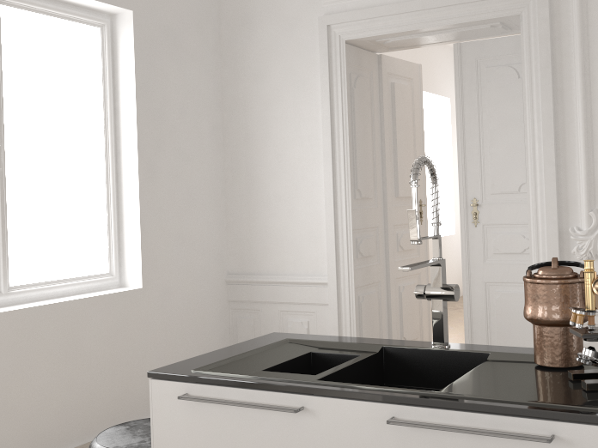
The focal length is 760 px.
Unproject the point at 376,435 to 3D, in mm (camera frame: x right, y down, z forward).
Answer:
(183, 494, 1791)

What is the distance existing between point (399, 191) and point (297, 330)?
1.30 meters

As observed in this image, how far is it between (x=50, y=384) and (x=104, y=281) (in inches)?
30.2

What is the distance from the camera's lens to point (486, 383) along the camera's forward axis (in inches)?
73.1

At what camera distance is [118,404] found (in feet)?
15.6

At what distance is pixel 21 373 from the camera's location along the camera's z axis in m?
4.16

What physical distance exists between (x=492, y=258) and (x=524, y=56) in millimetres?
1457

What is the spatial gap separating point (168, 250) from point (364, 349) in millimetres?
3005

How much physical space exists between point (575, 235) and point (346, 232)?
1.52m

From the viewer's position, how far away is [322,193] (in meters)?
5.23

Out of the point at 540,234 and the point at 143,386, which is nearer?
the point at 540,234

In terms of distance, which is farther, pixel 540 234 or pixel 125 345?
pixel 125 345

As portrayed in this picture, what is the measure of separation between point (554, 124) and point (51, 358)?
315cm

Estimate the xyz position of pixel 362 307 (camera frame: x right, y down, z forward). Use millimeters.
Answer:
(440, 579, 5282)

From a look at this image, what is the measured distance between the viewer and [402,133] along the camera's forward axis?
5775mm

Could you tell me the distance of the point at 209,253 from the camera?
18.0 feet

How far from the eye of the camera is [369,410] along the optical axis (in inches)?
70.8

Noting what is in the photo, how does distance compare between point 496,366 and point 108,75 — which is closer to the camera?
point 496,366

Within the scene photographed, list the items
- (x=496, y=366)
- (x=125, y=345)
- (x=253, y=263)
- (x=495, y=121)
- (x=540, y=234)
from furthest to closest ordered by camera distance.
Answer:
(x=253, y=263)
(x=495, y=121)
(x=125, y=345)
(x=540, y=234)
(x=496, y=366)

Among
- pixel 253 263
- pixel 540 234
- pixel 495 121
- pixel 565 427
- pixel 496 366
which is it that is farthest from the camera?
pixel 253 263

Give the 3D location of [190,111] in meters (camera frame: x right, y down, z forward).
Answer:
(-0.76, -0.79, 5.33)

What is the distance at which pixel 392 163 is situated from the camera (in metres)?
5.70

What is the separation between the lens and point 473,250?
5252 millimetres
